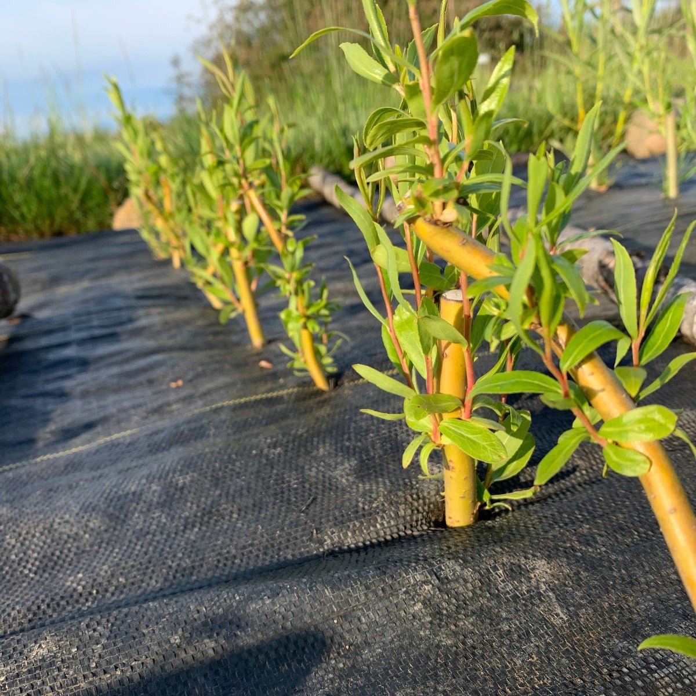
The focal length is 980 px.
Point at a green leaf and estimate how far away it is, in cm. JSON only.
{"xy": [655, 268], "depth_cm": 43.9}
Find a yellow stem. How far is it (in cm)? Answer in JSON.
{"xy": [452, 453], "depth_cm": 54.3}
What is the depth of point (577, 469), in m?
0.602
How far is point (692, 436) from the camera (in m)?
0.620
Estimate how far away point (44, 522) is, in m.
0.658
